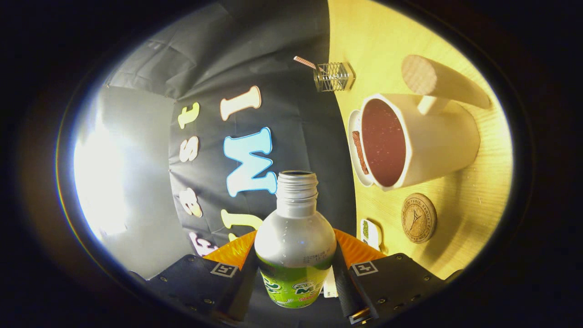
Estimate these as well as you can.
[request] For this image, determine the depth of point (x=292, y=125). Give it in cm.
[reply] 68.0
[request] Give the depth of point (x=282, y=164) relative to the camera. Give it in cm.
[reply] 68.7
[request] Please determine how far apart point (x=323, y=253) and point (x=267, y=212) are. Give it in cm.
[reply] 65.4
[request] Which has the lower depth value, point (x=323, y=253) or point (x=203, y=223)?
[reply] point (x=323, y=253)
[request] How much distance separates the camera from point (x=349, y=75) in cm?
[reply] 31.3
[request] Estimate, in the real 3D scene, the distance from point (x=292, y=125) to point (x=203, y=223). Give it in cm.
[reply] 88.5
